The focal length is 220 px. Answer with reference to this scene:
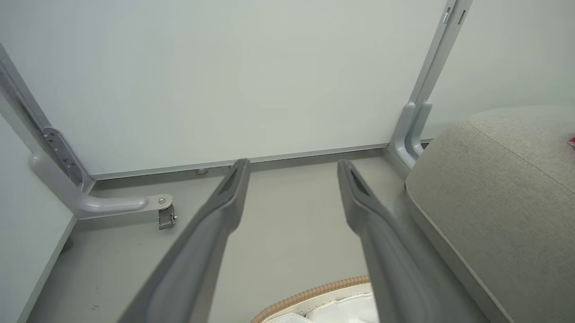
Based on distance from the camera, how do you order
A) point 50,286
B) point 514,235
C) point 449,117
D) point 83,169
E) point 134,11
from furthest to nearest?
point 449,117 > point 83,169 > point 50,286 > point 134,11 > point 514,235

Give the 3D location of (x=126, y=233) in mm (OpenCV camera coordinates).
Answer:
(-409, 199, 542)

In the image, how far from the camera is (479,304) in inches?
16.04

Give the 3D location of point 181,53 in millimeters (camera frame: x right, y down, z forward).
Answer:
(-220, -212, 450)

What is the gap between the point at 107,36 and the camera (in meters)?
0.397

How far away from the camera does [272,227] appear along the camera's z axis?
580 mm

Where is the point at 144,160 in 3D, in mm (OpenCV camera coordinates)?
(-387, 16, 585)

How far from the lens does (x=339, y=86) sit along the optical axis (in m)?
0.589

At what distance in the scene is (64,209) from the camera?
1.467 feet

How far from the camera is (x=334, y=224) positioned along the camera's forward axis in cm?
59.6

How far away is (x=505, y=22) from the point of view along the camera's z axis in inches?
22.84

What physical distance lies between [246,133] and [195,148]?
14.6cm

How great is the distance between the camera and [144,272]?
473 mm

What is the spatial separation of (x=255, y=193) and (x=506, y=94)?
0.959 meters

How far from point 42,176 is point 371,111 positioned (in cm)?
79.3

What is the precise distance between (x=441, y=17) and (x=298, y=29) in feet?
1.248

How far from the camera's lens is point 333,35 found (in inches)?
19.80

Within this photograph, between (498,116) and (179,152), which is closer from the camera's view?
(498,116)

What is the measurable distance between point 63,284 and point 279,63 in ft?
2.245

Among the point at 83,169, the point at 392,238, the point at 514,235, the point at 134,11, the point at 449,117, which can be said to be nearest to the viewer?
the point at 392,238

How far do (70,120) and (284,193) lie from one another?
0.555 metres

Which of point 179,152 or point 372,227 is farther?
point 179,152

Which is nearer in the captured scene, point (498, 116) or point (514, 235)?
point (514, 235)
